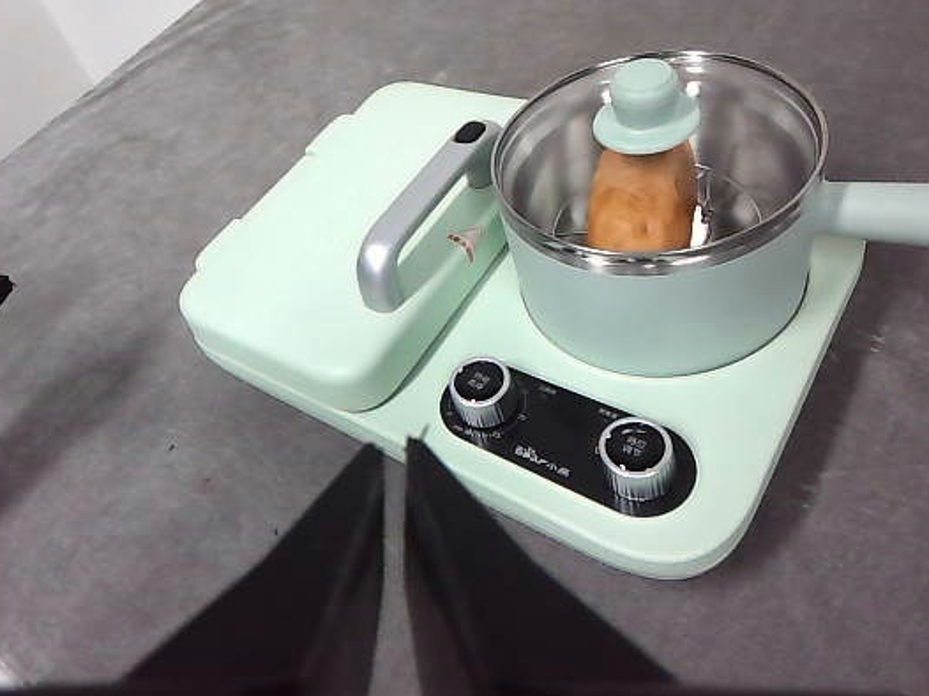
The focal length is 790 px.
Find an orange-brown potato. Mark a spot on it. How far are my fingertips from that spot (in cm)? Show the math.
Where the fingertips would meet: pixel (396, 469), depth ≈ 12.3 cm
Orange-brown potato: pixel (641, 202), depth ≈ 38.4 cm
Ahead = object depth − fingertip depth = 38.4 − 12.3 = 26.1 cm
Right of the fingertips ≈ 12.0 cm
Down from the fingertips ≈ -6.6 cm
Distance = √(ahead² + right² + down²) = √(26.1² + 12.0² + (-6.6)²) = 29.5 cm
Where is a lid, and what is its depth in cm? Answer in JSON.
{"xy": [272, 306], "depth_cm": 48.1}
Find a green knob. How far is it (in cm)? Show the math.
Pixel: (649, 117)
Edges: (646, 59), (646, 152)
Apparent size = 152 − 59 = 93 px
True size ≈ 4.4 cm
Depth = focal length × true size ÷ apparent size = 790 × 4.4 ÷ 93 = 37.4 cm
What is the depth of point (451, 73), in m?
0.763
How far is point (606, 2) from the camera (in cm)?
76.9
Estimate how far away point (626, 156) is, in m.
0.388
